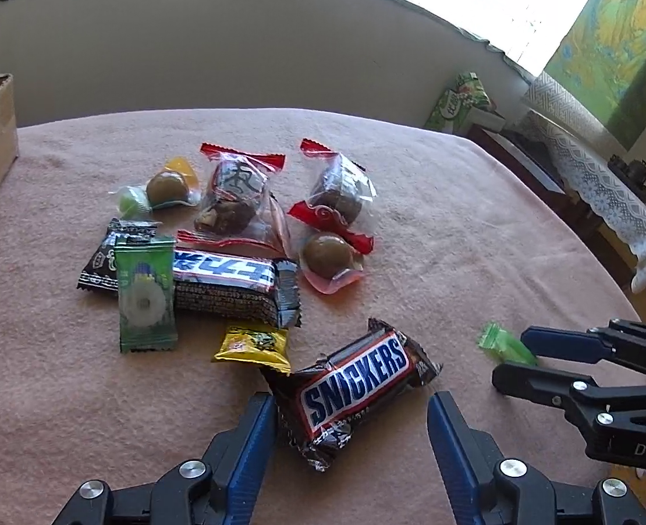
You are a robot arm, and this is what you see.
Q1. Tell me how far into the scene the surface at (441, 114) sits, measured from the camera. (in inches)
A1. 37.3

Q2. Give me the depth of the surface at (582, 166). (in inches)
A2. 38.6

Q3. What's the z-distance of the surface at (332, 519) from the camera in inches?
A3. 4.0

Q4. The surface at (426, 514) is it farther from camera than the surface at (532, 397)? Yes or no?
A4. no

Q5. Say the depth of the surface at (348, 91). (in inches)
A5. 31.9

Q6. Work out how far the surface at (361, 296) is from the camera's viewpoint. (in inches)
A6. 7.5

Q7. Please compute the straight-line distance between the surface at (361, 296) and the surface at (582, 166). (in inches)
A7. 48.6

